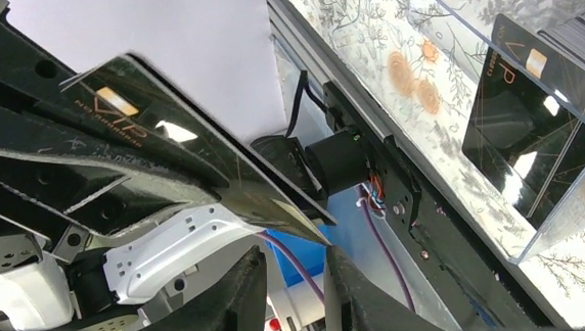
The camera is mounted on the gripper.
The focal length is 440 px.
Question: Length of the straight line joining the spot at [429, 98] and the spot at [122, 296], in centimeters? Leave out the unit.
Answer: 39

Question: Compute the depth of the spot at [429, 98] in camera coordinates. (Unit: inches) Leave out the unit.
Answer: 14

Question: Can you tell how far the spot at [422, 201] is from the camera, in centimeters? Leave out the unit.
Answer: 42

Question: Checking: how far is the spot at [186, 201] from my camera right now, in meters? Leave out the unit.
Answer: 0.17

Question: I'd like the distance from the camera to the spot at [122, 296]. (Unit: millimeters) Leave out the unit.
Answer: 493

